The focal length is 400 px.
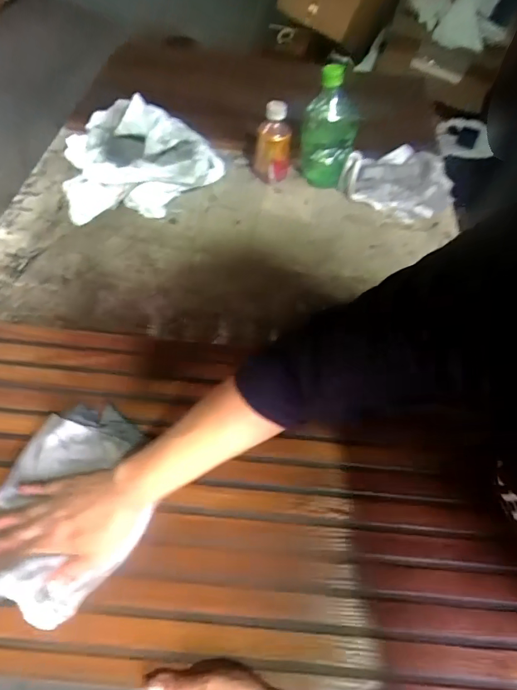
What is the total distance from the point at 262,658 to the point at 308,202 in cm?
69.5

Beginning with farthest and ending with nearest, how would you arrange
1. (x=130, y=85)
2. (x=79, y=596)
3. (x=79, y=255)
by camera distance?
1. (x=130, y=85)
2. (x=79, y=255)
3. (x=79, y=596)

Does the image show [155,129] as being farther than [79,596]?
Yes

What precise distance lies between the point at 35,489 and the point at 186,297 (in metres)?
0.32

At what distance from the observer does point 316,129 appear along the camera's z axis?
742 millimetres

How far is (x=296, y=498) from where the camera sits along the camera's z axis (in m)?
0.46

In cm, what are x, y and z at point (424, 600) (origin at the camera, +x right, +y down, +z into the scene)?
(16.9, 26.0, 41.2)

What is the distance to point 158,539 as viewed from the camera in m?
0.42

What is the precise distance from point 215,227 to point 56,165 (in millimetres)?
336

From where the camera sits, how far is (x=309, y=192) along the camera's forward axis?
0.79 metres

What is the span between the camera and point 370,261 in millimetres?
701

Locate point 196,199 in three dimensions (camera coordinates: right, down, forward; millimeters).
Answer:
(-113, -267, 744)

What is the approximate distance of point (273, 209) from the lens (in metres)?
0.77

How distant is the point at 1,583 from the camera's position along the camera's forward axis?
0.37 metres

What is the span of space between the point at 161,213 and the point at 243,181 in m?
0.20

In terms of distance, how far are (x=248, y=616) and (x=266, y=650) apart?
32mm

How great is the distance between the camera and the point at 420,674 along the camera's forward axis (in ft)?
1.24

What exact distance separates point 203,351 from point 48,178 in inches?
19.29

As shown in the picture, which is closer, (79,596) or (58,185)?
(79,596)

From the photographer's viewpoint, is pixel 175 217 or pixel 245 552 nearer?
pixel 245 552

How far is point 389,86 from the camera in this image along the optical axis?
1000 millimetres

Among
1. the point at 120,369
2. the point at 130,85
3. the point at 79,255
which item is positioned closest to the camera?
the point at 120,369

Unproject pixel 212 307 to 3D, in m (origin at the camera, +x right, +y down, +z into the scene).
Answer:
(-0.069, -0.056, 0.611)
